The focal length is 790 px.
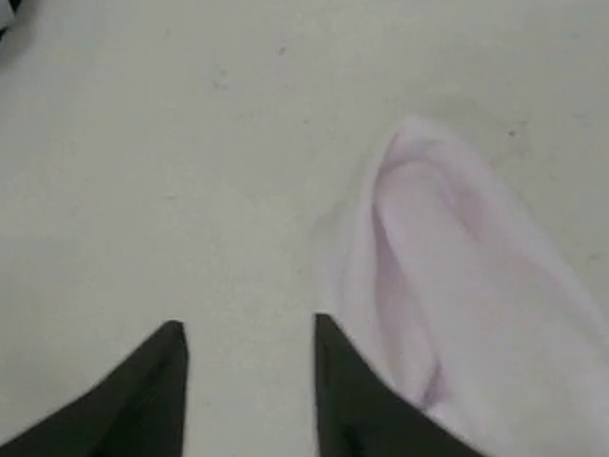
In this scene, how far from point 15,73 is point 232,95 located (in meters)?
0.218

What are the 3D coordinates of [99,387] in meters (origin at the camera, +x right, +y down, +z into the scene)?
(-0.029, 0.022, 0.110)

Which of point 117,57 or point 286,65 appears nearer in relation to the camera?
point 286,65

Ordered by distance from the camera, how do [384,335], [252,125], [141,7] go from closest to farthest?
[384,335], [252,125], [141,7]

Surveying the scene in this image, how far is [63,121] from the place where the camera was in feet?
1.630

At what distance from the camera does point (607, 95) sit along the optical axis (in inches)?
11.46

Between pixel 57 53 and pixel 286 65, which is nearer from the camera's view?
pixel 286 65

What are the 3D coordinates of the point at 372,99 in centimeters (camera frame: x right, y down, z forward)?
(3.0, -5.7, 35.4)

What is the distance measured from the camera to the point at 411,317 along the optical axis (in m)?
0.320

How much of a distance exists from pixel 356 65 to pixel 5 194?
279 mm

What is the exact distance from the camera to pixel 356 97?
35.9 cm

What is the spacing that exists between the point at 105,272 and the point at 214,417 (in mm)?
118

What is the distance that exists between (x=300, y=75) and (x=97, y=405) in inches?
11.77

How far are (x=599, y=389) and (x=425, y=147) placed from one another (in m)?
0.117

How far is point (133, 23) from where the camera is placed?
47.3 centimetres

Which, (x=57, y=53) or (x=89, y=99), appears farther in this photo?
(x=57, y=53)

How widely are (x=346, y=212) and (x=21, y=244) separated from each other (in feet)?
0.814

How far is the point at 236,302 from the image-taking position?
377 mm

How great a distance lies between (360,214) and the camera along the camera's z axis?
0.342 m

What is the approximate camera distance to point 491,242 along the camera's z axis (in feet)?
1.003

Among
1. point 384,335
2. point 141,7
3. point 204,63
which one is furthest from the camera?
point 141,7

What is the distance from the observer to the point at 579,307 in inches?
11.09

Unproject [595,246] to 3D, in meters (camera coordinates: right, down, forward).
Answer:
(0.103, 0.006, 0.283)
